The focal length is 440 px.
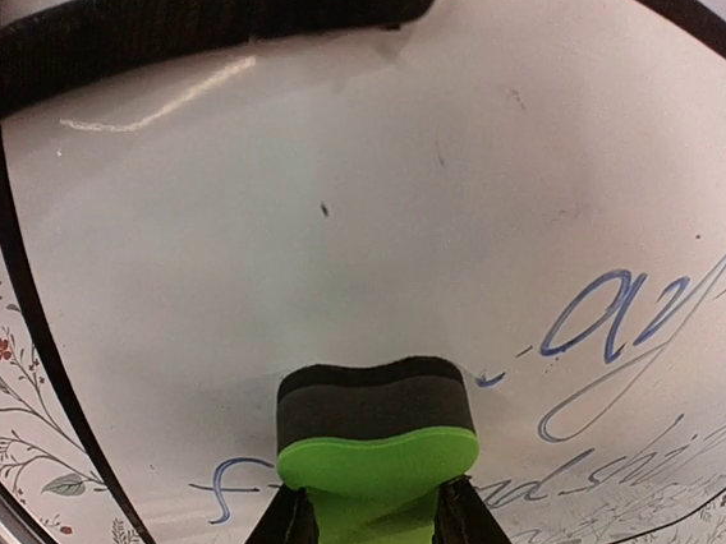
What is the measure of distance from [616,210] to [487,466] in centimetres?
9.1

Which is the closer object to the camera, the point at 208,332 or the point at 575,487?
the point at 208,332

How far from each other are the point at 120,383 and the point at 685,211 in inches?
4.78

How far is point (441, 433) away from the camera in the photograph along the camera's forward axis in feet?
0.242

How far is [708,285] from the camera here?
0.080 meters

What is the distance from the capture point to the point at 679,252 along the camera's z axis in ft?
0.238

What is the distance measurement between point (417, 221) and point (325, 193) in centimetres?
1.4

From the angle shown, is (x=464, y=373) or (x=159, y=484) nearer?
(x=464, y=373)

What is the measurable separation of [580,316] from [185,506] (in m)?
0.135

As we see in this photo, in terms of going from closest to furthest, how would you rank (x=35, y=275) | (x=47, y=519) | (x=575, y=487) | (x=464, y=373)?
(x=35, y=275)
(x=464, y=373)
(x=575, y=487)
(x=47, y=519)

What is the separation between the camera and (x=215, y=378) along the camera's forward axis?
0.084 metres

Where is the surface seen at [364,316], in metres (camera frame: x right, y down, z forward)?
(0.000, 0.008, 0.075)

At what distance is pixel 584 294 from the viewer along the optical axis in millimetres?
77

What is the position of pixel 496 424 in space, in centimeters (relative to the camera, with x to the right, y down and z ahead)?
(3.5, 4.0, 10.5)

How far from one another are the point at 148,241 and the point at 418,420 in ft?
0.180

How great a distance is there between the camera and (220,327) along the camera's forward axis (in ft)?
0.246

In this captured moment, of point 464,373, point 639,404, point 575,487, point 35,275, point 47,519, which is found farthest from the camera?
point 47,519

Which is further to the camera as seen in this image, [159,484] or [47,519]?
[47,519]

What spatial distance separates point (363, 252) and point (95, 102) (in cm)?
4.5

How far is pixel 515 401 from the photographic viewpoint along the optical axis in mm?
99

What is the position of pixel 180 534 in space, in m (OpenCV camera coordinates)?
(-0.075, 0.109, 0.147)

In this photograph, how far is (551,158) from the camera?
0.192 ft

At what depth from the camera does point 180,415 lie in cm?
9.2
